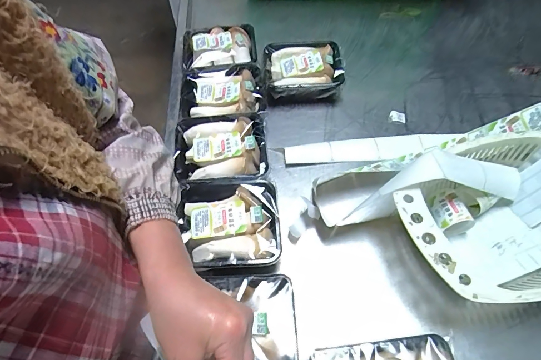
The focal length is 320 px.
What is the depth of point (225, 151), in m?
0.546
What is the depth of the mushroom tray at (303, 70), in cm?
67.0
